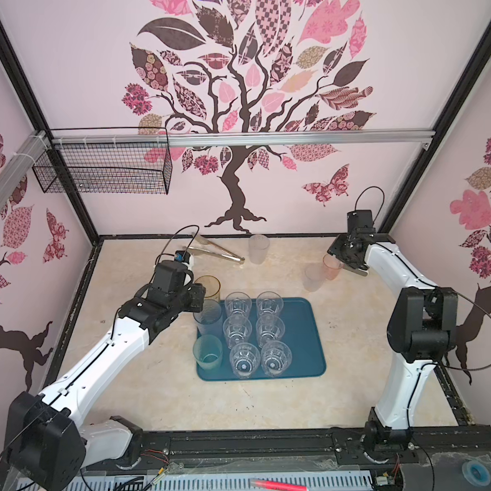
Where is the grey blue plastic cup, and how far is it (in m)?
(207, 322), 0.926 m
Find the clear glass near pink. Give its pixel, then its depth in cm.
(238, 304), 100.8 cm
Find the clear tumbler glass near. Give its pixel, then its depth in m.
(268, 328), 0.942 m
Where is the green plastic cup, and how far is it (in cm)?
(207, 349), 86.8 cm
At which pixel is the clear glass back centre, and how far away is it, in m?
(276, 357), 0.898 m
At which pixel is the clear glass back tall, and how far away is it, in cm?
(259, 244), 112.3 cm
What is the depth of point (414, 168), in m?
1.025
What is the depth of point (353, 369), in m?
0.901
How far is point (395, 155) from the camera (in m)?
1.032
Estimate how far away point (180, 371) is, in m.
0.888
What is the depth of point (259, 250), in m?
1.126
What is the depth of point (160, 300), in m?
0.609
